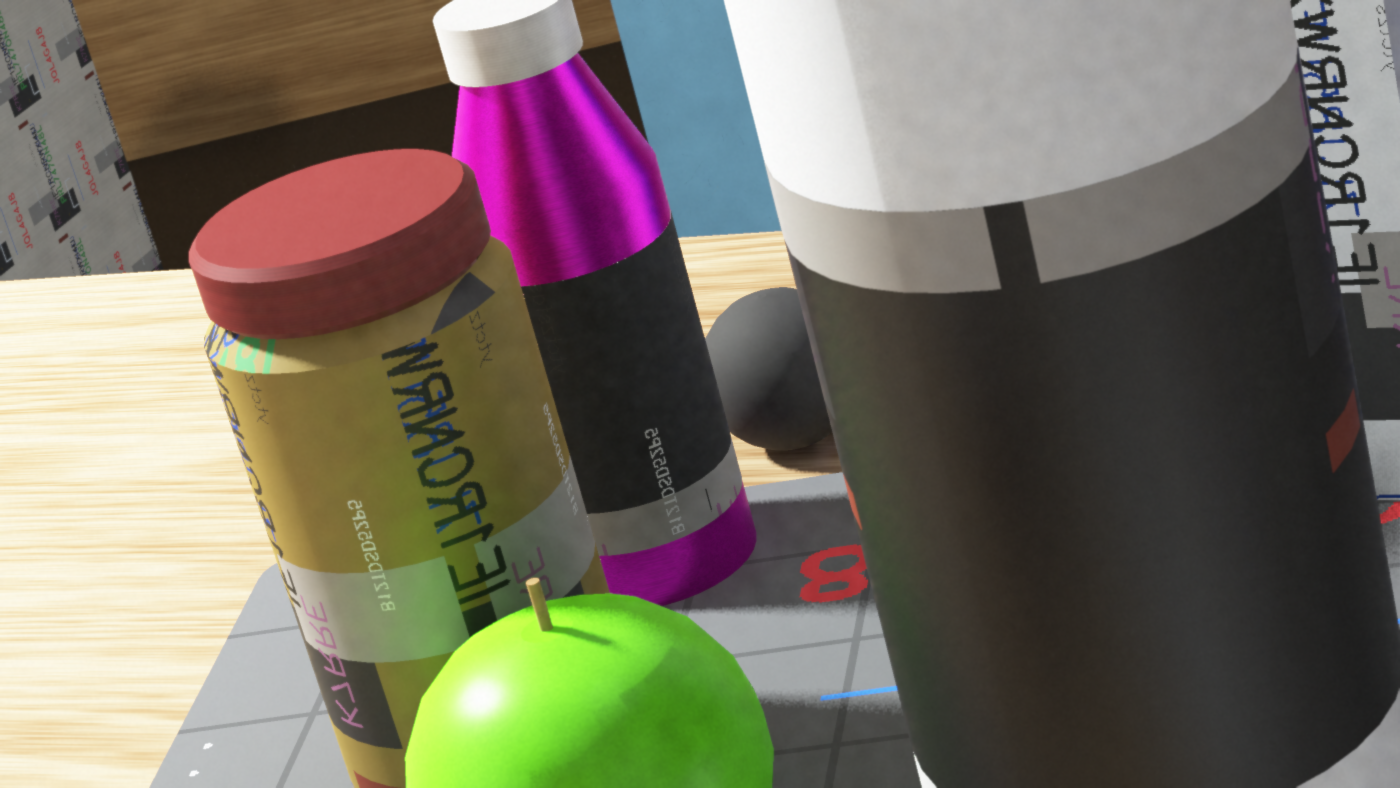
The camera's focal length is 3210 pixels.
Checking: how far is the jar at (389, 427) from my camera right now? Answer: Depth: 24 inches.
Of the point at (206, 139) and the ball at (768, 372), which is a longer way from the camera? Answer: I'd go with the point at (206, 139).
How far from the ball at (768, 372) is the bottle at (601, 296)? Answer: That's roughly 3 inches.
depth check: the point at (279, 159) vs the point at (700, 350), which is farther Answer: I'd go with the point at (279, 159).
